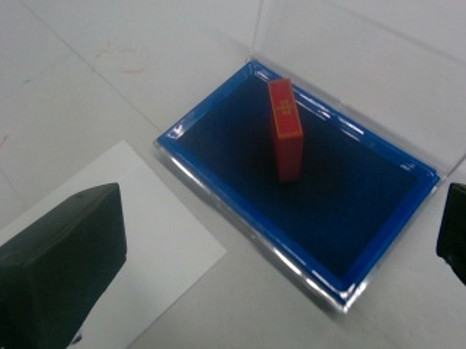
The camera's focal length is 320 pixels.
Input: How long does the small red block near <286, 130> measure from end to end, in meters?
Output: 0.050 meters.
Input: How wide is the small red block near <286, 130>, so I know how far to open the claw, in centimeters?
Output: 1.2 centimeters.
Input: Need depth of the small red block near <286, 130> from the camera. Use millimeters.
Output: 128 millimeters.
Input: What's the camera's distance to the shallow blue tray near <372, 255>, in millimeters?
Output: 145 millimeters.
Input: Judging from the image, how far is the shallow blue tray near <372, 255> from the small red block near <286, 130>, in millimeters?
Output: 71 millimeters.
